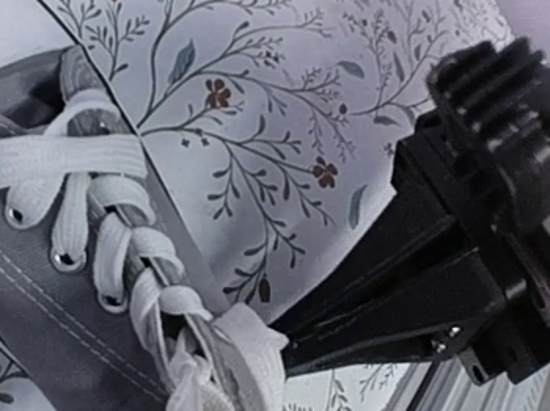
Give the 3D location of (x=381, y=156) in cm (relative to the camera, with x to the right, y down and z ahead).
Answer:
(6.5, -2.9, 32.1)

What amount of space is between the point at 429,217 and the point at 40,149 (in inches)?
4.88

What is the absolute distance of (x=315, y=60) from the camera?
0.300 m

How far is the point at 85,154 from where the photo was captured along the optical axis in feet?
0.403

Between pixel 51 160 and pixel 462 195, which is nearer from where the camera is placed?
pixel 51 160

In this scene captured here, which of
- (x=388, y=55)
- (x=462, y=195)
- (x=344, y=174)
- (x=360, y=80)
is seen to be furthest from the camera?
(x=388, y=55)

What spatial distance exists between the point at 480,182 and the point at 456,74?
74 millimetres

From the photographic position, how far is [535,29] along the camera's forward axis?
0.636 meters

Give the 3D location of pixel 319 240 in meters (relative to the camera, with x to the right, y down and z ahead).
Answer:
(0.022, 0.017, 0.265)

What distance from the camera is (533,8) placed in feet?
2.038

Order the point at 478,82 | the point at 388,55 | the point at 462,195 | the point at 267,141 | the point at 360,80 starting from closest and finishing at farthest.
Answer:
1. the point at 478,82
2. the point at 462,195
3. the point at 267,141
4. the point at 360,80
5. the point at 388,55

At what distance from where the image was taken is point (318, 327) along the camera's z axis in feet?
0.603

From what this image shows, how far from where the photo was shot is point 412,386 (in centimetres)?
29.3

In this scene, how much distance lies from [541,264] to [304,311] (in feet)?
0.272

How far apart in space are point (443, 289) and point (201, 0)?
0.579 feet

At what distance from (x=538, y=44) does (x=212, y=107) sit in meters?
0.588

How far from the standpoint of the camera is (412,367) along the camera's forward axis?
11.63 inches

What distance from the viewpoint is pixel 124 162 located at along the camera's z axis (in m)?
0.131

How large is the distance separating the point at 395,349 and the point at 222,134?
118mm

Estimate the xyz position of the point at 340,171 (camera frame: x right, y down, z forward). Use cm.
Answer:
(3.5, -1.8, 28.9)

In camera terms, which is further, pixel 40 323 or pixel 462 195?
pixel 462 195

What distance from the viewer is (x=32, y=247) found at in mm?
123
